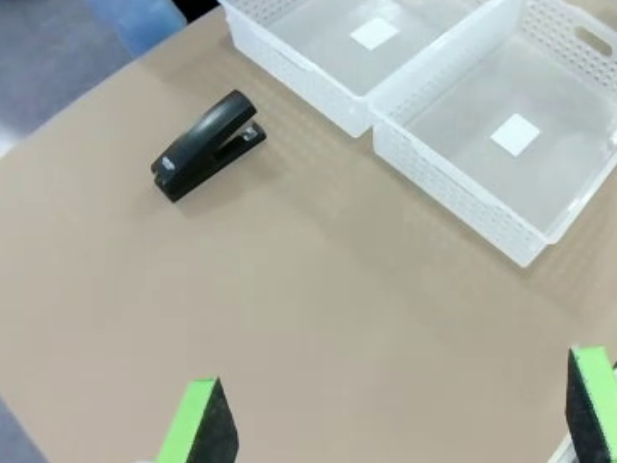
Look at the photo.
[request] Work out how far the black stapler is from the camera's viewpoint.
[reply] 567 millimetres.
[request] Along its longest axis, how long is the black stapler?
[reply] 118 millimetres.
